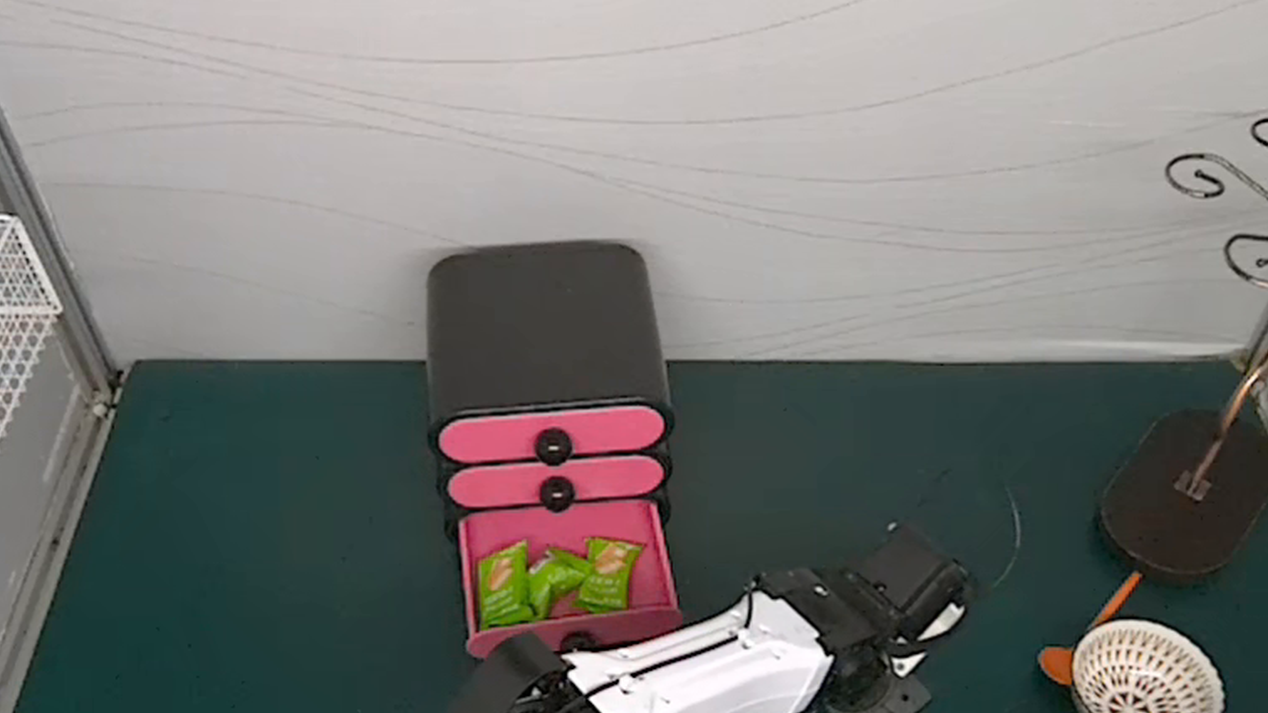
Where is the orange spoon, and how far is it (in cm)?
(1055, 660), 101.1 cm
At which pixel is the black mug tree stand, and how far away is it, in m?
(1193, 489), 1.122 m
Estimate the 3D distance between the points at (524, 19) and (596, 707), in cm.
61.0
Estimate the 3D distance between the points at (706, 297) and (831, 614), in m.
0.549
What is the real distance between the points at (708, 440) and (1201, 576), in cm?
45.1
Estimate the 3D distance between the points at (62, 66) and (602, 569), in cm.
61.3
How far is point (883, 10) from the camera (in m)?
0.984
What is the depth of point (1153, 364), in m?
1.254
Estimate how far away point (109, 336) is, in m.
1.247
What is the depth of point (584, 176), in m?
1.122
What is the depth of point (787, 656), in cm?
70.4
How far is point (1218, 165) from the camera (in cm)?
92.5
